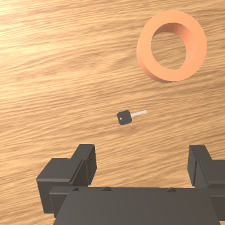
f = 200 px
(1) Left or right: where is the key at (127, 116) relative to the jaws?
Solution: Left
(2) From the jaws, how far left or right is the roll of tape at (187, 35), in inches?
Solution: Right by 2.9 in
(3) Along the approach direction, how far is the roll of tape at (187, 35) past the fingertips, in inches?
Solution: 9.7 in
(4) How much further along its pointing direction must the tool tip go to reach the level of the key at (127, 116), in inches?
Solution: 8.5 in
